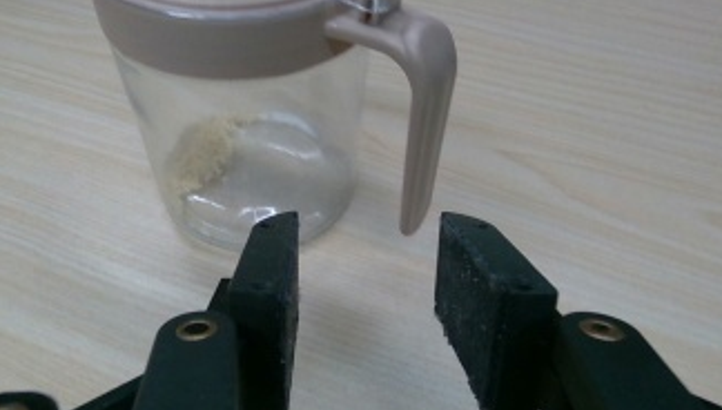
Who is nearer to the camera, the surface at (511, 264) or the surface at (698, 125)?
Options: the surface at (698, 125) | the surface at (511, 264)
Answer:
the surface at (511, 264)
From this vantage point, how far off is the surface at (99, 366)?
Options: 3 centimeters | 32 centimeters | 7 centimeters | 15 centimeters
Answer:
15 centimeters
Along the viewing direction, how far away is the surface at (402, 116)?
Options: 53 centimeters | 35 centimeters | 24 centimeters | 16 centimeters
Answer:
24 centimeters
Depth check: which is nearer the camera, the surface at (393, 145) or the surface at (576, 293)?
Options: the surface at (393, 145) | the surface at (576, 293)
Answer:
the surface at (576, 293)
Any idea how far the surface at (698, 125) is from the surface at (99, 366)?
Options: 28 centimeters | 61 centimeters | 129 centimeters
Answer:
28 centimeters
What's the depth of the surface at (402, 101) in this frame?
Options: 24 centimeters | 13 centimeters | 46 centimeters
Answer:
24 centimeters
